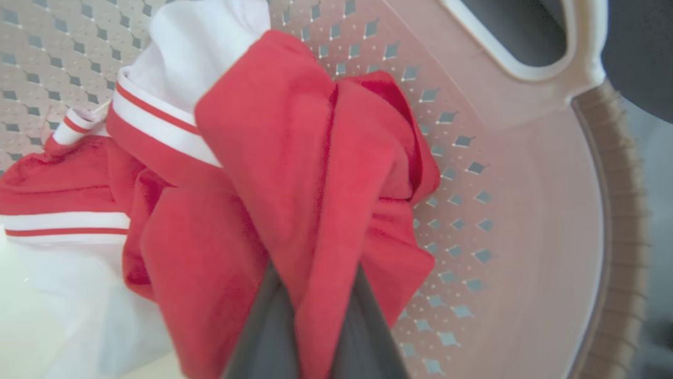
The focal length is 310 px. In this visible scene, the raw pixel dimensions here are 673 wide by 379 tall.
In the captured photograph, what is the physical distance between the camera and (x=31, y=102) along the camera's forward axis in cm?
14.0

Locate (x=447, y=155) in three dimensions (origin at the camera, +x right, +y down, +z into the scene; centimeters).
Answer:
(5.0, -1.5, 14.0)

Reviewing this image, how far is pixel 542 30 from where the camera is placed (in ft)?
0.915

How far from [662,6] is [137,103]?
305 millimetres

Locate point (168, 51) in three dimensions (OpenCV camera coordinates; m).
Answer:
(-0.078, -0.064, 0.139)

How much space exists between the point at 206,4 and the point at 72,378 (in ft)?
0.711

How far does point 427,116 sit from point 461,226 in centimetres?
5.0

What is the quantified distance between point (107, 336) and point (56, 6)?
0.170 metres

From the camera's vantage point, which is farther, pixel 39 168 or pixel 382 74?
pixel 39 168

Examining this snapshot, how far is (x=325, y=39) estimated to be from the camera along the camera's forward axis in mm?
146

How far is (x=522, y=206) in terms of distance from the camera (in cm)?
11.6

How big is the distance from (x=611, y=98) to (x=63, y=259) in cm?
26.0

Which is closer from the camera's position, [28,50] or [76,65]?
[28,50]

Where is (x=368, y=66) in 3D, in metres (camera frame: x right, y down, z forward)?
(0.015, -0.056, 0.141)

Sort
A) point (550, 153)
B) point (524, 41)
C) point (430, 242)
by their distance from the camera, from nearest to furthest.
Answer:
1. point (550, 153)
2. point (430, 242)
3. point (524, 41)

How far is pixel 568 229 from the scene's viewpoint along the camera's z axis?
0.101m

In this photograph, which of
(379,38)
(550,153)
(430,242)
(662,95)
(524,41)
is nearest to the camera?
(550,153)

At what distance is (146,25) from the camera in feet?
0.486

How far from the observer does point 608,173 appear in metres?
0.094

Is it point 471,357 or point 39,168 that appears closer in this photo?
point 471,357

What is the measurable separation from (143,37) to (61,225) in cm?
11.3

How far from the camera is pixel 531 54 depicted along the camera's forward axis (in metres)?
0.289

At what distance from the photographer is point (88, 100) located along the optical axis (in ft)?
0.533
